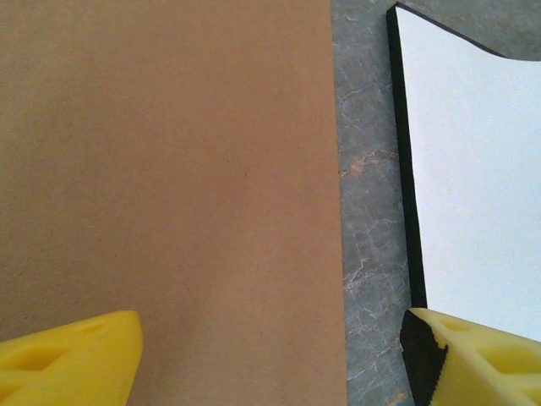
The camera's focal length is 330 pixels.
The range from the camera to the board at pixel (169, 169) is 191 mm.
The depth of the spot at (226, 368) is 182 mm.
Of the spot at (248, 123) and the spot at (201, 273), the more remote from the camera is the spot at (248, 123).
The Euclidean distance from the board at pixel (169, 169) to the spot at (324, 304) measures 130 mm.
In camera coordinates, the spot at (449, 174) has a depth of 305 mm.
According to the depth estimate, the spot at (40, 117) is 167 mm from the camera.
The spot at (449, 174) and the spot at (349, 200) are 123 mm apart.
